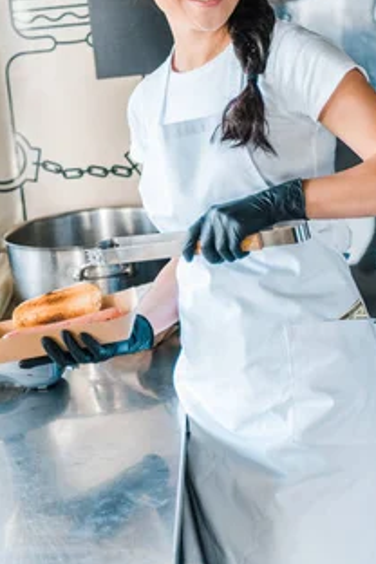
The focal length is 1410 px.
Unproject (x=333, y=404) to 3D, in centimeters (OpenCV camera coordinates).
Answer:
(23, 20, 227)

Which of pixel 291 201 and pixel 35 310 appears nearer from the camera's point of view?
pixel 291 201

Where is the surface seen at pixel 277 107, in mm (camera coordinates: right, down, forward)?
(147, -286, 2322)

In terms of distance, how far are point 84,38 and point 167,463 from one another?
139 centimetres

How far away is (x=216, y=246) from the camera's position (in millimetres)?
2198

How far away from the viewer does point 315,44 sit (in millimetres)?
2286

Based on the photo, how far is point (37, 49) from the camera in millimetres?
3394

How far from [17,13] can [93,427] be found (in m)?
1.25

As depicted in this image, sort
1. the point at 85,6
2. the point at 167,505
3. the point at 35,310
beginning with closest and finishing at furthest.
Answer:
1. the point at 167,505
2. the point at 35,310
3. the point at 85,6

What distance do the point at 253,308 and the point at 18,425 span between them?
0.55 meters

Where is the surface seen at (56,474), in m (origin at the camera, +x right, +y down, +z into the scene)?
(-0.22, 0.32, 2.34)

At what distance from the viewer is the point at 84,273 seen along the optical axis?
8.32ft

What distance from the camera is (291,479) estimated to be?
230cm

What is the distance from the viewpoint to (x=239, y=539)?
7.83 feet

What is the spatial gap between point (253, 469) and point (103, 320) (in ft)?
1.29

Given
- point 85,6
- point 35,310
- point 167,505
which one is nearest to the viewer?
point 167,505

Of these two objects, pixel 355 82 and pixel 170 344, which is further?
pixel 170 344

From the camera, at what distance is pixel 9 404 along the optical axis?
272cm

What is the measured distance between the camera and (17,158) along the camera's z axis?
3.43m

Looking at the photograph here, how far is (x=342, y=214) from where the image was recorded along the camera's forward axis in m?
2.18

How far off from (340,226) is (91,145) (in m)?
1.13

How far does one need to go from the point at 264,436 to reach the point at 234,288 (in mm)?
249

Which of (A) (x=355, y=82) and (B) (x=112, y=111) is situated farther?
(B) (x=112, y=111)
